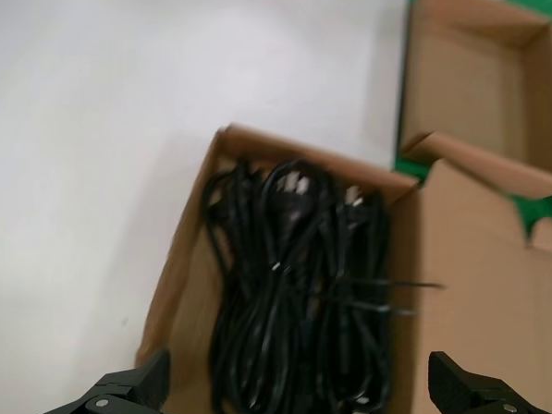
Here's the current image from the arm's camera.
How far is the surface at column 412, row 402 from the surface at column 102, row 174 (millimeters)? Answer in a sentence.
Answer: The real-world distance between the surface at column 412, row 402 and the surface at column 102, row 174 is approximately 315mm.
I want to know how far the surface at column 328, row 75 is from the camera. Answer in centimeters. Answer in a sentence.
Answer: The depth of the surface at column 328, row 75 is 41.5cm.
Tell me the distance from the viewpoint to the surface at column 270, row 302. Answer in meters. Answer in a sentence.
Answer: Seen from the camera, the surface at column 270, row 302 lies at a depth of 0.275m.
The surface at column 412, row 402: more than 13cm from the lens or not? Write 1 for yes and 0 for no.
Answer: 1
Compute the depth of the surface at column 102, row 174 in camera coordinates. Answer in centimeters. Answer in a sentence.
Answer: Looking through the camera, the surface at column 102, row 174 is about 32.3cm away.
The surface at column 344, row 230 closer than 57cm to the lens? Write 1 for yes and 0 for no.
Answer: 1
